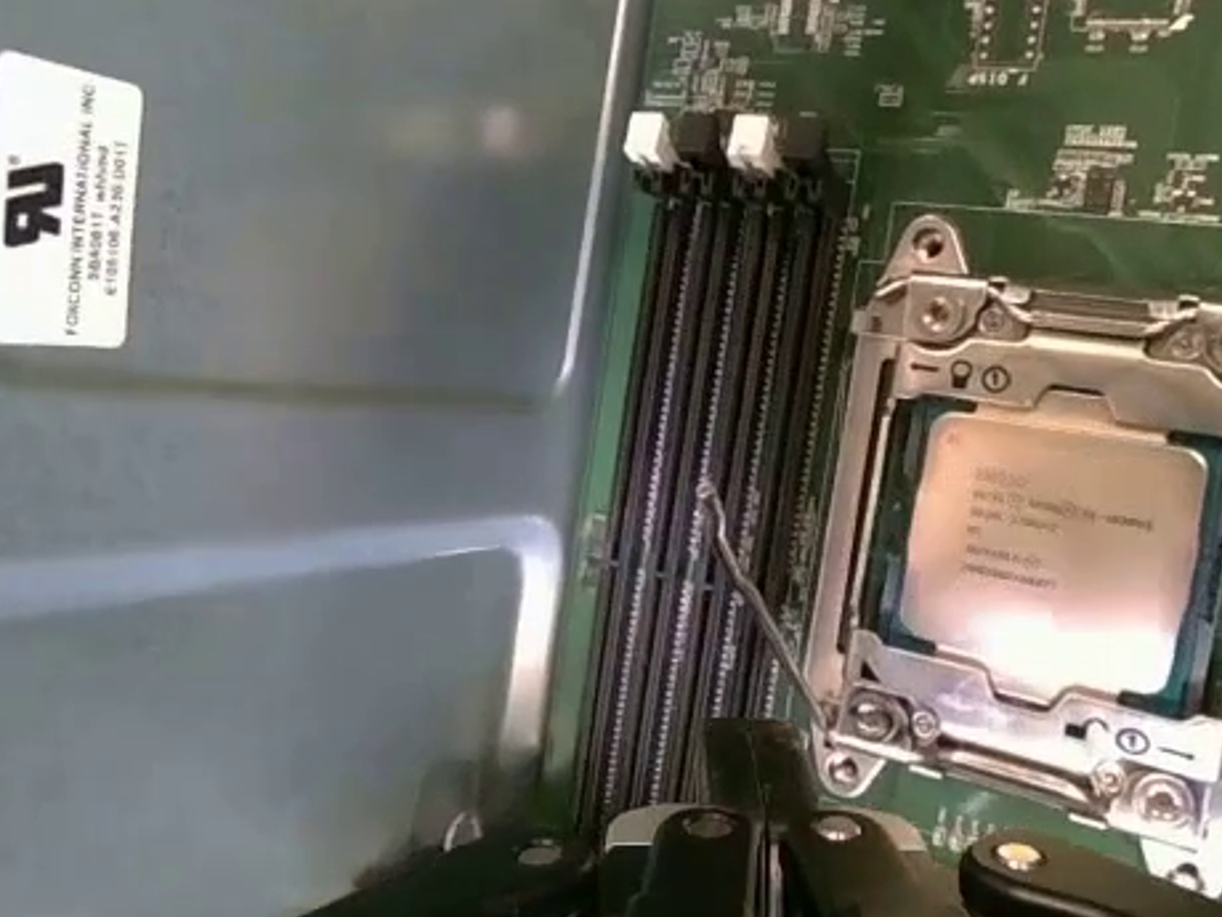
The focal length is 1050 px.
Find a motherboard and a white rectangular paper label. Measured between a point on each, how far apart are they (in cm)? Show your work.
Motherboard: pixel (1061, 368), depth: about 16.4 cm
White rectangular paper label: pixel (65, 126), depth: about 11.2 cm
Gap across the image: about 12.8 cm
Depth gap = 16.4 - 11.2 = 5.2 cm
Total distance = sqrt(gap across the image^2 + depth gap^2) = sqrt(12.8^2 + 5.2^2) = 13.8 cm
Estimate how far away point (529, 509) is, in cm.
20.2
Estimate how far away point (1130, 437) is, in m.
0.159
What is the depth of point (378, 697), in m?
0.177
